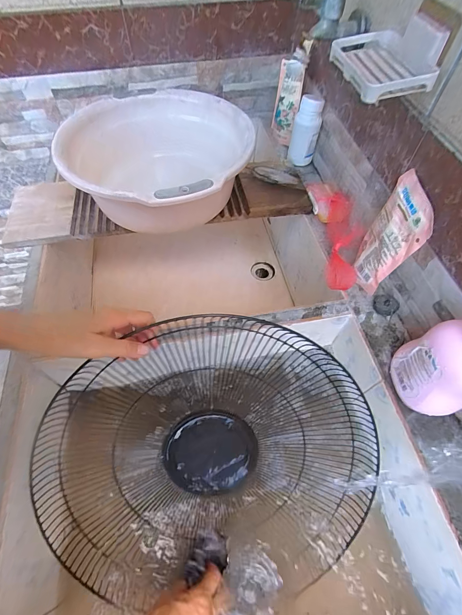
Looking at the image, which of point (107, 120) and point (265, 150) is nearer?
point (107, 120)

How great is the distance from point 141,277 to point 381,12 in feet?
2.069

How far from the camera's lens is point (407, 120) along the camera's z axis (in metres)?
0.405

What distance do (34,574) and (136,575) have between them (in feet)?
0.417

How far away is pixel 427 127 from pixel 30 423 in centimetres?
62.2

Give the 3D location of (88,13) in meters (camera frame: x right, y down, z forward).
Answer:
(-0.275, -0.564, 0.594)

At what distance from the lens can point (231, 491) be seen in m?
0.436

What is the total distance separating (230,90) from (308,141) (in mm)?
265

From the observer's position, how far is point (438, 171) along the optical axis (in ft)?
1.215

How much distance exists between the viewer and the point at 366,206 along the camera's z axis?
0.515m

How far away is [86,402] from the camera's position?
52.0 cm

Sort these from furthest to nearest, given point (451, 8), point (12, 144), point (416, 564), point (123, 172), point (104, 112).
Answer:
point (12, 144) > point (123, 172) > point (104, 112) > point (416, 564) > point (451, 8)

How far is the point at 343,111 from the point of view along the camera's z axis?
21.52 inches

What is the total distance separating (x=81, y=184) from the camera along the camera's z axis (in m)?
0.426

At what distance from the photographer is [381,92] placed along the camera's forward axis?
34.2 centimetres

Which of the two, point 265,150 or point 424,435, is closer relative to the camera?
point 424,435

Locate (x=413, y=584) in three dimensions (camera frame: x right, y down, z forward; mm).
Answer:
(239, 366, 393)

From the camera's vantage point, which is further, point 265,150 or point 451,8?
point 265,150

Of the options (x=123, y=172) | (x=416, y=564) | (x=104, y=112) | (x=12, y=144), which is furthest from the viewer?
(x=12, y=144)

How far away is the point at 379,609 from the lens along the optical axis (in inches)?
14.95

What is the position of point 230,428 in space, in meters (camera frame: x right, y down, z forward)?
(-0.002, 0.178, 0.436)

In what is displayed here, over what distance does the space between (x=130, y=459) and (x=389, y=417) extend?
1.194 ft
